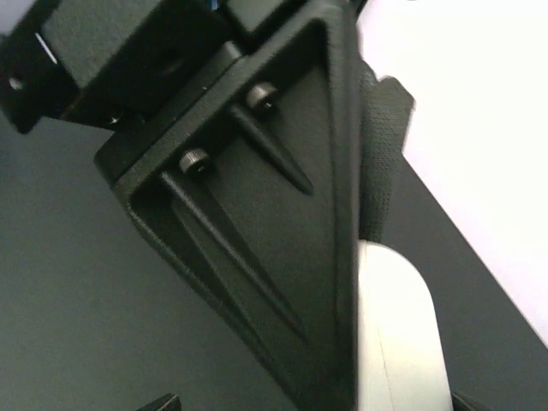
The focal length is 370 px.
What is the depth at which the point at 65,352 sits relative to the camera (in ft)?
1.116

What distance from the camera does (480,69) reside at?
0.621m

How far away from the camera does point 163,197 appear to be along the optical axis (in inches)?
3.46

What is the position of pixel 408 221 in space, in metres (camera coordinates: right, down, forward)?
(0.237, 0.028, 0.640)

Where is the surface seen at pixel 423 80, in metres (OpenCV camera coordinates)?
(0.298, -0.248, 0.716)

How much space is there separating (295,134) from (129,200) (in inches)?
1.54

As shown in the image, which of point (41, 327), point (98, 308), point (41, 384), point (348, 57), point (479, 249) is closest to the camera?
point (348, 57)

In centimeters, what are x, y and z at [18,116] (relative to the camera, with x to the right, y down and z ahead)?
(-4.6, -1.6, 7.0)

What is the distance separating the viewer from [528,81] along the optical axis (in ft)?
1.846

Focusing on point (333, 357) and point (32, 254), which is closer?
point (333, 357)

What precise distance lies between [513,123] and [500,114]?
2.8cm

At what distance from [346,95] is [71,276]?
1.275 ft

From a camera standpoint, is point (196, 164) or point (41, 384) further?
point (41, 384)

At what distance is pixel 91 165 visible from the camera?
468 millimetres

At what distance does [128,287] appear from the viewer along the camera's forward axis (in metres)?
0.395

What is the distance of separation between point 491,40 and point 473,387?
0.552 metres

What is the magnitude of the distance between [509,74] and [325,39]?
2.197ft

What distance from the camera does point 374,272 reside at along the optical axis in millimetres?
87

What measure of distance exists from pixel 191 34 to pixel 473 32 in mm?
721

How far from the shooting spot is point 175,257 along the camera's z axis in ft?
0.280

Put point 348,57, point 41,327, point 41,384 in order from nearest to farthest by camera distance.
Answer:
1. point 348,57
2. point 41,384
3. point 41,327

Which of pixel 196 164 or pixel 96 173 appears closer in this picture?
pixel 196 164

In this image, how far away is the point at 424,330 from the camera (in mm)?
88
